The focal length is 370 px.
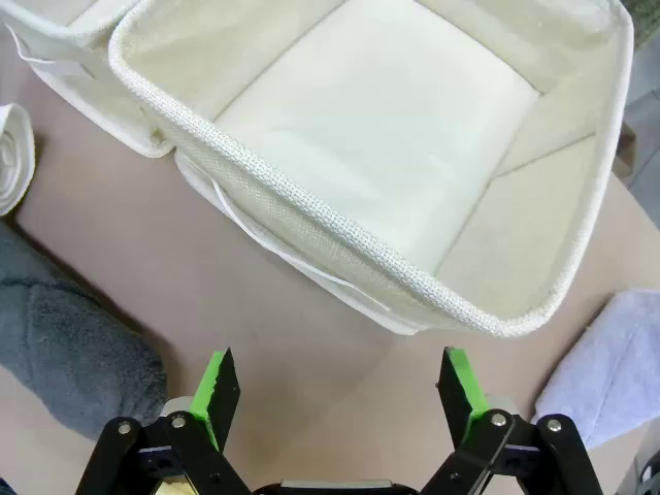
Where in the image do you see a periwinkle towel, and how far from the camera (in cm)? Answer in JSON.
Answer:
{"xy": [609, 372], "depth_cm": 21.5}

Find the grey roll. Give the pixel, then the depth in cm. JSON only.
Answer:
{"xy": [73, 340], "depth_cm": 16.3}

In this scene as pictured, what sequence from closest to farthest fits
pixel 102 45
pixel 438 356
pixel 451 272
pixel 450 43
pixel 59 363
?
pixel 102 45
pixel 59 363
pixel 451 272
pixel 438 356
pixel 450 43

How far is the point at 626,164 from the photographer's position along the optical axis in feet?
3.833

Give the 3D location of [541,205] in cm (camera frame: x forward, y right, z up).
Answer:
(17.4, 11.1, 2.7)

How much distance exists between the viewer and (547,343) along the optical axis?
10.62 inches

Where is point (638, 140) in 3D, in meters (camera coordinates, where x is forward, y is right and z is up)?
(1.204, 1.384, 0.522)

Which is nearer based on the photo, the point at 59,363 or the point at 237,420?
the point at 59,363

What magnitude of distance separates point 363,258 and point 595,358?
0.775ft

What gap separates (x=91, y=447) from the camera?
21.2 centimetres

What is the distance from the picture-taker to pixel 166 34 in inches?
5.82

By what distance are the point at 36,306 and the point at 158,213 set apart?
111 millimetres

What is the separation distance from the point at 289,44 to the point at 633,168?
161.4 centimetres

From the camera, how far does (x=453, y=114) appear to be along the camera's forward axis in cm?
28.3

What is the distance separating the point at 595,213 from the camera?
0.131m

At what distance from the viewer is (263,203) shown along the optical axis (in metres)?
0.150

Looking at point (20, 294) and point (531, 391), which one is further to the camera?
point (531, 391)

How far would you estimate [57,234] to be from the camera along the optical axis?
0.233 metres

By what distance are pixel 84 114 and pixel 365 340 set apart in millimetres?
290
